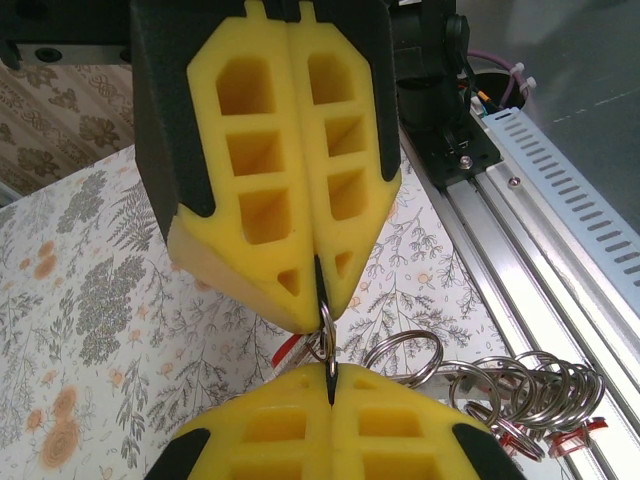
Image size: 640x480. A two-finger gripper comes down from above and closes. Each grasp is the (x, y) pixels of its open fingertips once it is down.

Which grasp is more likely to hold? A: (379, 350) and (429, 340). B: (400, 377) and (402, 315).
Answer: B

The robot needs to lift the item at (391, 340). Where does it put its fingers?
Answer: [[393, 328], [405, 363]]

